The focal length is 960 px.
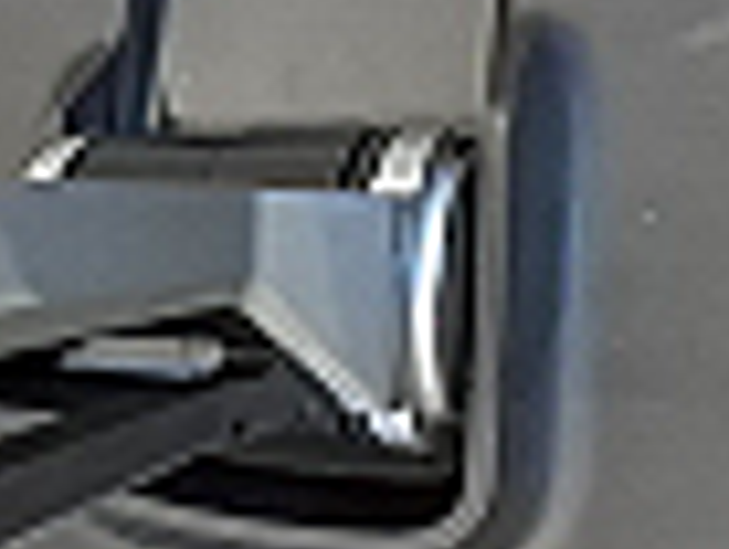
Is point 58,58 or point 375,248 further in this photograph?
point 58,58

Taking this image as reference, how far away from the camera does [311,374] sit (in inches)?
11.49

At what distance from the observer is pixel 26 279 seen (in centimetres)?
16.5

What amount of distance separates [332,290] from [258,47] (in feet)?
0.76

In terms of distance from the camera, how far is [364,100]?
460 mm

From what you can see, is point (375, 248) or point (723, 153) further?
point (723, 153)

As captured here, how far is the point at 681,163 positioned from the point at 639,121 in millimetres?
23

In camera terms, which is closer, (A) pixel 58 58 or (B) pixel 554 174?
(B) pixel 554 174

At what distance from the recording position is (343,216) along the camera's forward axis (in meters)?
0.30

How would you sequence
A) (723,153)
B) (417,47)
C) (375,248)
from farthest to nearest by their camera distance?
(417,47) > (723,153) > (375,248)

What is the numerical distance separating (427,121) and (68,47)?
0.19m

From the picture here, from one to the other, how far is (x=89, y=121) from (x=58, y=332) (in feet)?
1.01

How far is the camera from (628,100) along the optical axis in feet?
1.26

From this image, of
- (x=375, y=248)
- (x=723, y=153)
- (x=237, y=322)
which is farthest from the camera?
(x=723, y=153)

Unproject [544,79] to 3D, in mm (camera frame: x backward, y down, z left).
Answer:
(-391, -78, -71)

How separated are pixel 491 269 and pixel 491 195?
2.7 cm

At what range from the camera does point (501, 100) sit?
369mm

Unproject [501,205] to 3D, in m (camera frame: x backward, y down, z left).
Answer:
(-0.360, -0.025, -0.050)

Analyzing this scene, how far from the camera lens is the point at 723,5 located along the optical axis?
0.38 m

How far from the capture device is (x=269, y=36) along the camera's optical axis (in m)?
0.48

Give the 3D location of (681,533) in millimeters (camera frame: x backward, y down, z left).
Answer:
(-366, 98, -118)

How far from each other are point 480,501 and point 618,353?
0.257 feet

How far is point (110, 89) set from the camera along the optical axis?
1.556 feet
